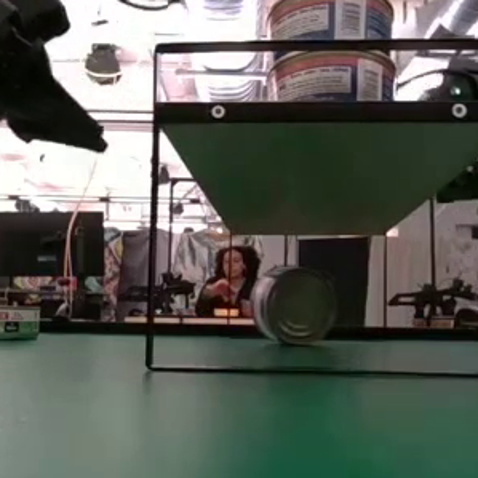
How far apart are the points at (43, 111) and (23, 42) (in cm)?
5.0
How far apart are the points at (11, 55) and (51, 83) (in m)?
0.034
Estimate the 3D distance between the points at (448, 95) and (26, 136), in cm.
39.7
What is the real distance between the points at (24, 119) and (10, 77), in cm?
8.4
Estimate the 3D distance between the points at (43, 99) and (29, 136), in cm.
7.4
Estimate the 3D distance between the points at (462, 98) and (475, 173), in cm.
7.7
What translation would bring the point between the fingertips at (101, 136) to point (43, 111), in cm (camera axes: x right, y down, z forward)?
-3.4, -1.0, -4.0
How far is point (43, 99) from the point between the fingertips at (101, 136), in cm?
5.5
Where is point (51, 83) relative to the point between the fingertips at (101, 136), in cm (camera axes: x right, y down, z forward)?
-2.8, -3.2, -3.7
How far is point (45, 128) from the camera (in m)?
0.460
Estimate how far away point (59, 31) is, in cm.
46.6
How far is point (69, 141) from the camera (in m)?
0.459
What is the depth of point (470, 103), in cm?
49.2
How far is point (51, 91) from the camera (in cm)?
40.9
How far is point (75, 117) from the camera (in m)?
0.415
